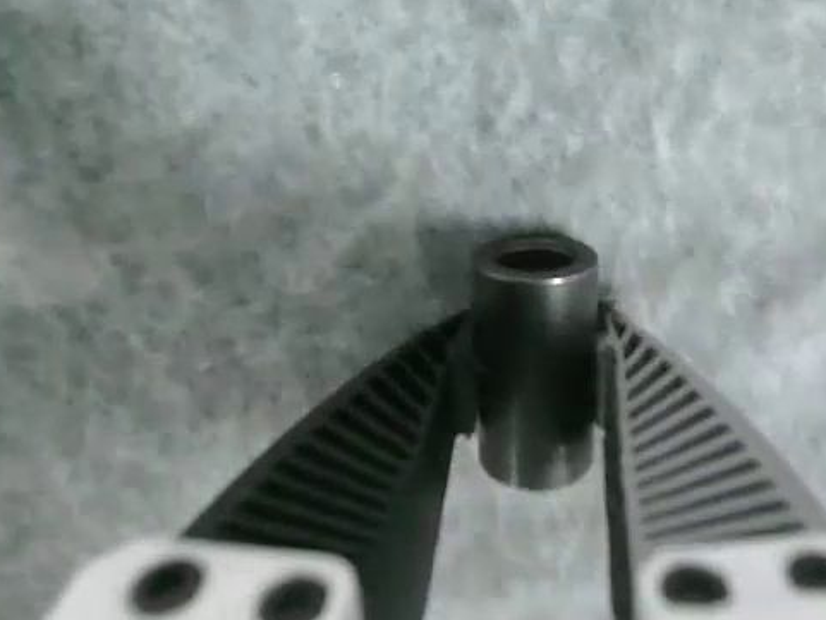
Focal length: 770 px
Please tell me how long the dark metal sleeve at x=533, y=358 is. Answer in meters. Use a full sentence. Based on the photo, the length of the dark metal sleeve at x=533, y=358 is estimated at 0.038m.
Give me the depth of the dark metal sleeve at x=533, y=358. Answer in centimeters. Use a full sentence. In camera coordinates, the dark metal sleeve at x=533, y=358 has a depth of 10.6cm.
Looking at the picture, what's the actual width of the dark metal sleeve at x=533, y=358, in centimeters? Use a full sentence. The breadth of the dark metal sleeve at x=533, y=358 is about 1.8cm.
